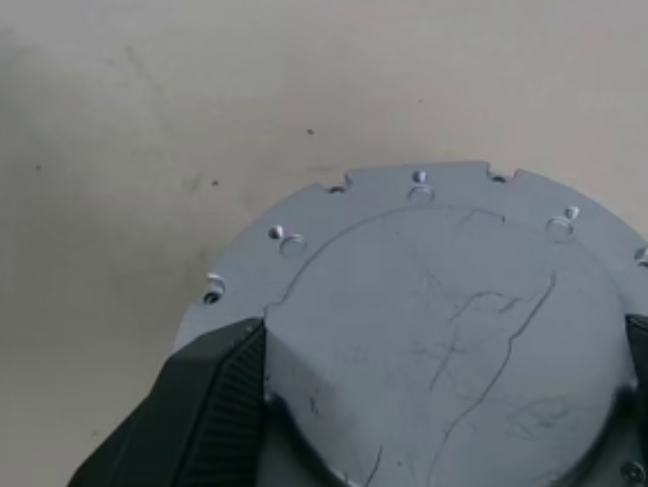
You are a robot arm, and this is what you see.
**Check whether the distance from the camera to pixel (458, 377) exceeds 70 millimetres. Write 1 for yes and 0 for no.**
1

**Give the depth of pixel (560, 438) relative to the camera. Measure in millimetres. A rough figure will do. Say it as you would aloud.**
eighty-four millimetres

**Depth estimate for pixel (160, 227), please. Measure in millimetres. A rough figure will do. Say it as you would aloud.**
one hundred seventy-one millimetres

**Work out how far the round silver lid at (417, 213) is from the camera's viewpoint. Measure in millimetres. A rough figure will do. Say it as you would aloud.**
one hundred seven millimetres

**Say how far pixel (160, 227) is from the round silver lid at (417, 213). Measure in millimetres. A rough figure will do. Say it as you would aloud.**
eighty-eight millimetres

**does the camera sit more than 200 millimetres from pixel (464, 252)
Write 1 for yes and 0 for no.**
0

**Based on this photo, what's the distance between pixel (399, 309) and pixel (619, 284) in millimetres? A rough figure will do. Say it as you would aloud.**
thirty-eight millimetres

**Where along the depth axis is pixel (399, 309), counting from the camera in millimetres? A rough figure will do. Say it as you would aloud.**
ninety-seven millimetres

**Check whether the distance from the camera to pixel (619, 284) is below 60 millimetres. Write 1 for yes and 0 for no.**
0

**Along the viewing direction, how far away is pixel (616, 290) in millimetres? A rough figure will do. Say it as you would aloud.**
ninety-seven millimetres

